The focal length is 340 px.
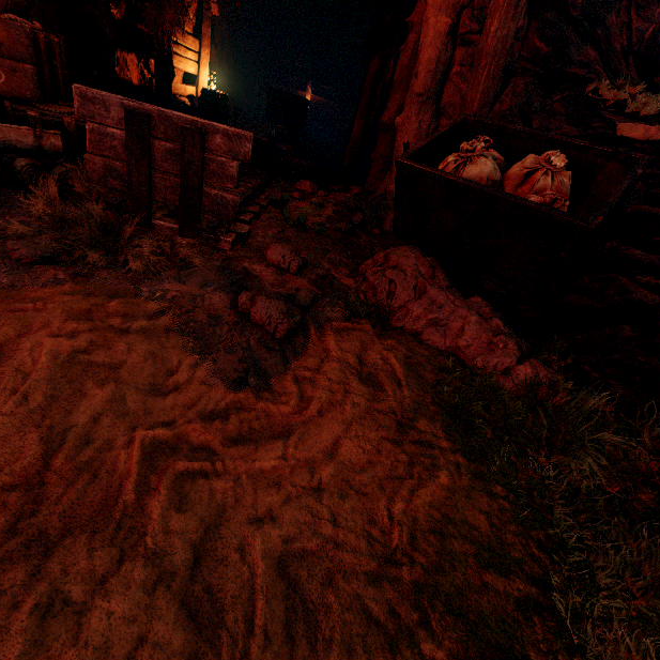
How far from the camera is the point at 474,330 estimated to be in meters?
2.55

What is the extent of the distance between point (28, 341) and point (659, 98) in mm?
6707

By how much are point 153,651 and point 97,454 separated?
79 centimetres

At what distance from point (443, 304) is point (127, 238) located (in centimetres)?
241

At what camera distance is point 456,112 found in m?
4.19

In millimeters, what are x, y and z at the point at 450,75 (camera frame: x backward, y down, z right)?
(-4160, -3141, 1492)

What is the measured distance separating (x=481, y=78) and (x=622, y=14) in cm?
384

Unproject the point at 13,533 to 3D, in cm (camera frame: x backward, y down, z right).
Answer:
(-126, 73, -114)

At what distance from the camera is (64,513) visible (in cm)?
134

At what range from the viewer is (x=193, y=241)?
2716mm

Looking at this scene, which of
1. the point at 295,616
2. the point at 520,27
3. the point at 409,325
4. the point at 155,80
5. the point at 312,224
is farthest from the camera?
the point at 155,80

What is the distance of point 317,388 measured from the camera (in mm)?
2137

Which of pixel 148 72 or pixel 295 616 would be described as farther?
pixel 148 72

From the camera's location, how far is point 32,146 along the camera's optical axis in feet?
9.84

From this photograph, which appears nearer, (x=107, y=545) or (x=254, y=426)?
(x=107, y=545)

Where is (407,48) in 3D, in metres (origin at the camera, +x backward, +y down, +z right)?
(-5.06, -4.22, 1.16)

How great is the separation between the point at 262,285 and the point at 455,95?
11.7ft

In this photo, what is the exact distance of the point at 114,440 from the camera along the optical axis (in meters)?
1.59

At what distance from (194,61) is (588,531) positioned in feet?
41.0

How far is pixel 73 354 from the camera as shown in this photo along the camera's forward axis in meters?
1.77

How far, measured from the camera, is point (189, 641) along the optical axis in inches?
45.1

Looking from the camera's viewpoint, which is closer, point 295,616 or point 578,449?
point 295,616

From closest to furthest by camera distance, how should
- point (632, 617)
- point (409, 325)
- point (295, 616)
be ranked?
point (295, 616)
point (632, 617)
point (409, 325)
